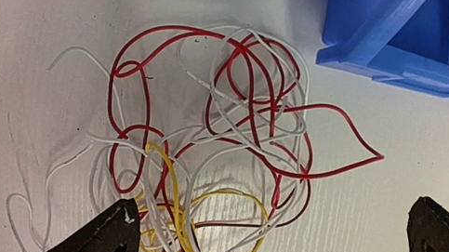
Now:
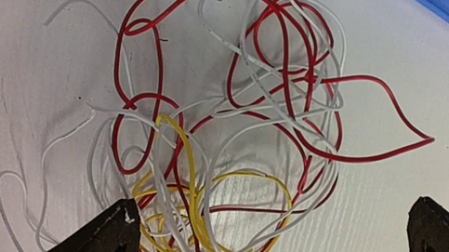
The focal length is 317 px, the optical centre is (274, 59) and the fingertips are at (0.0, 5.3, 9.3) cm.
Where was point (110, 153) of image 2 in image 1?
[106, 177]
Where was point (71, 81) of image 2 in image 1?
[70, 115]
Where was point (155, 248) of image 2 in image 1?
out of view
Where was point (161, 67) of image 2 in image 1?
[148, 103]
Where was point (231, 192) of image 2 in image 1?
[214, 209]
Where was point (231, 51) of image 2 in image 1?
[206, 88]
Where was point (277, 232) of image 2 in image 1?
[256, 243]
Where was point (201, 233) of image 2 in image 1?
[187, 246]
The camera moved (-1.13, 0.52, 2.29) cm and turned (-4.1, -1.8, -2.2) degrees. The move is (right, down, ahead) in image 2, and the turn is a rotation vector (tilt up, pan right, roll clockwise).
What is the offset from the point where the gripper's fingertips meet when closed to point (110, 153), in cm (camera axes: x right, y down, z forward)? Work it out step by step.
In image 1: (106, 177)
Lens distortion: too large to triangulate
Depth by eye ~ 14.0 cm
Right of the camera ~ -8.3 cm
Down from the camera ~ 4.7 cm
Offset = (right, down, depth) - fingertips = (-8.3, 4.7, 14.0) - (0.0, 5.3, 9.3) = (-8.3, -0.6, 4.7) cm
Between the fingers? no
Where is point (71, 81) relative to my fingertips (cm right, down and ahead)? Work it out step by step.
In image 1: (70, 115)
Lens distortion: too large to triangulate
Depth by eye ~ 13.3 cm
Right of the camera ~ -9.9 cm
Down from the camera ~ 1.1 cm
Offset = (right, down, depth) - fingertips = (-9.9, 1.1, 13.3) - (0.0, 5.3, 9.3) = (-9.9, -4.2, 4.0) cm
Between the fingers? no
